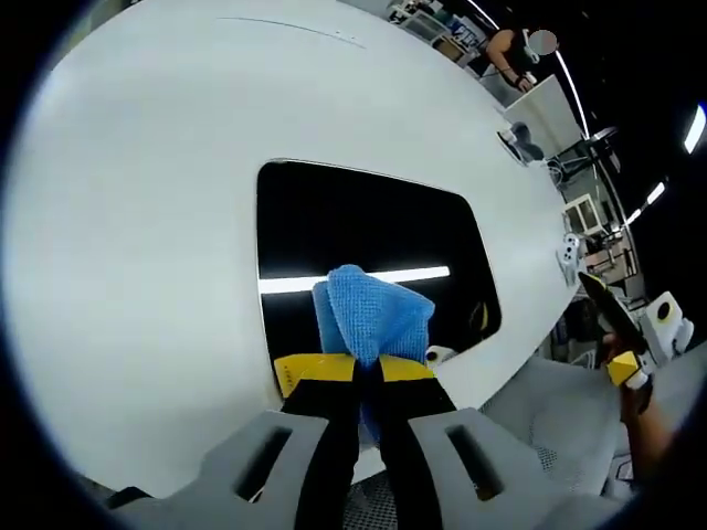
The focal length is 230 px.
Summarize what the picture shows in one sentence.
A wide-angle view shows a gripper holding a blue cloth against a shiny black panel on a white surface, with a cluttered workspace in the background.
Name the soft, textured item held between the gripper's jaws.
It is a blue cloth.
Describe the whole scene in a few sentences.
A gripper with yellow tips holds a blue cloth over a dark, glossy panel with rounded corners, which lies on a large white surface. The panel reflects a bright strip of light. Behind it, a person and assorted equipment can be seen in a room with a dark ceiling and bright lights.
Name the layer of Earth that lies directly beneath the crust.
The mantle
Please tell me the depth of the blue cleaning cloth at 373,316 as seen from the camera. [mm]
119 mm
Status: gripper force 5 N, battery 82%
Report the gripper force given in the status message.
5 N
